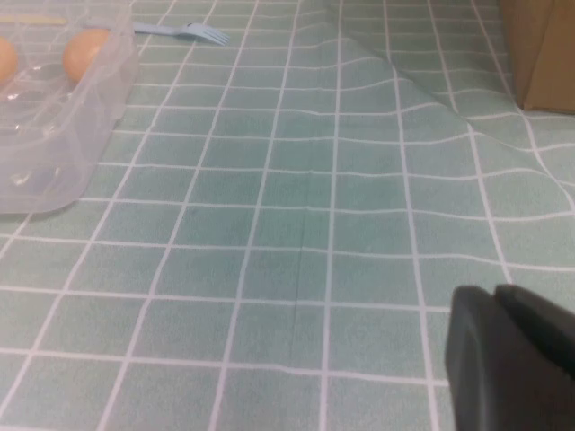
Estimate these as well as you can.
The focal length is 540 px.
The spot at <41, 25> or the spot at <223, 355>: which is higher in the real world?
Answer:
the spot at <41, 25>
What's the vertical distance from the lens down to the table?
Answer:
22.2 cm
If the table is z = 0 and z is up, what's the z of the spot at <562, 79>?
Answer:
2.8 cm
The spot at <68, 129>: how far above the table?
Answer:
5.3 cm
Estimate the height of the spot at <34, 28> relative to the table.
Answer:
2.3 cm
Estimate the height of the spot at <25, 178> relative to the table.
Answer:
3.2 cm
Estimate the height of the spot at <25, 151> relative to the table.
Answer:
5.2 cm
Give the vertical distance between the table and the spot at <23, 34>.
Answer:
2.1 cm
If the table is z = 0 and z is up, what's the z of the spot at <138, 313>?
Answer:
0.0 cm
